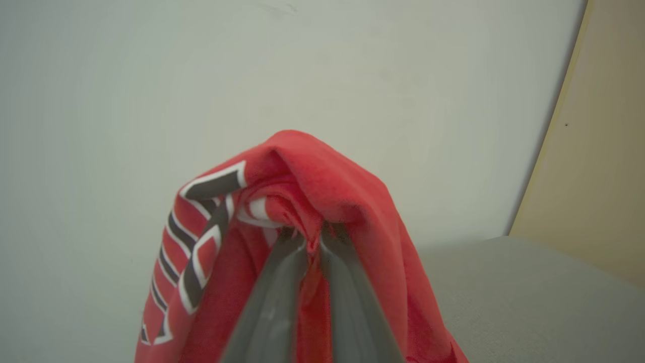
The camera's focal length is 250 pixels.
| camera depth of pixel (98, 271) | 16.8 in |
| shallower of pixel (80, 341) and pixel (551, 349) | pixel (551, 349) |
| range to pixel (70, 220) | 15.1 in |
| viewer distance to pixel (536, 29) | 25.0 in |
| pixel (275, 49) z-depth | 16.4 in |
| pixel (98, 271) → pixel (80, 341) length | 6.6 in |
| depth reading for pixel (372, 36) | 18.6 in |
